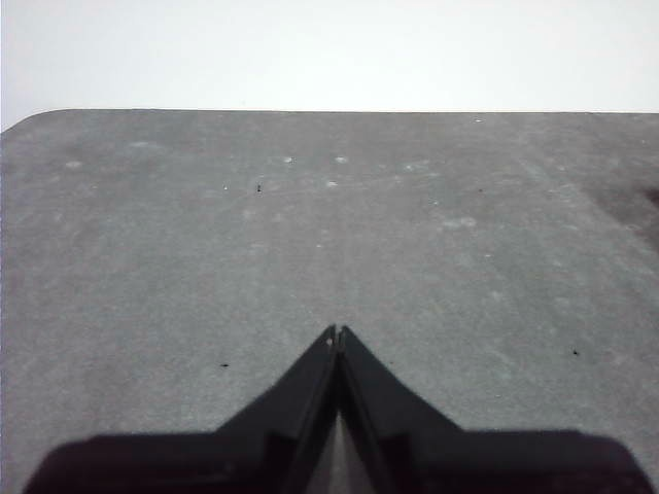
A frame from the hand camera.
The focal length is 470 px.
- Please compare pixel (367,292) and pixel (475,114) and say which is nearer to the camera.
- pixel (367,292)
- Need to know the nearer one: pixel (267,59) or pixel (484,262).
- pixel (484,262)
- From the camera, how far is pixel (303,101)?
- approx. 28.5 in
